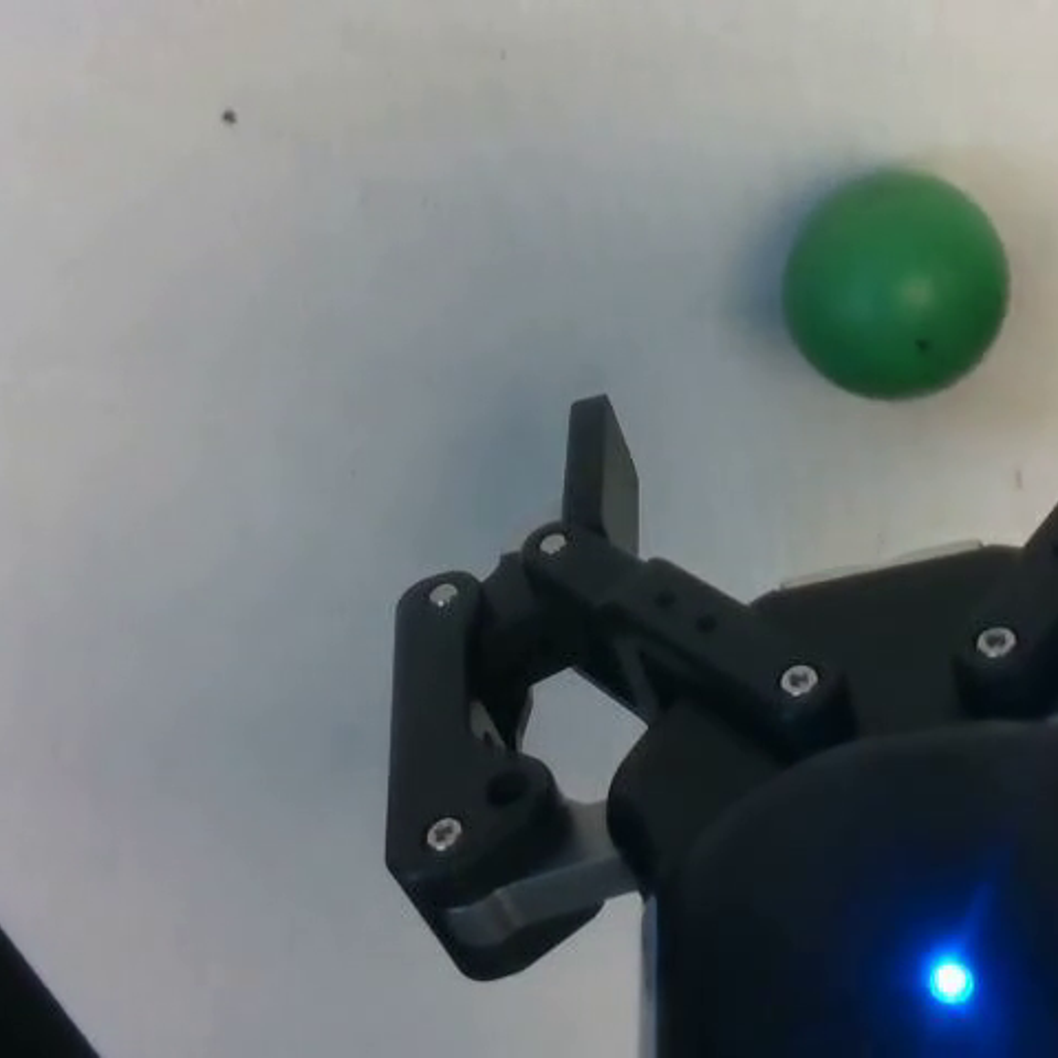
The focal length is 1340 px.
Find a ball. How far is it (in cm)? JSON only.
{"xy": [893, 283], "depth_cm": 24.5}
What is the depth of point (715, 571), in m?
0.342
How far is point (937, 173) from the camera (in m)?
0.272
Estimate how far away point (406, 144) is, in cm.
27.2
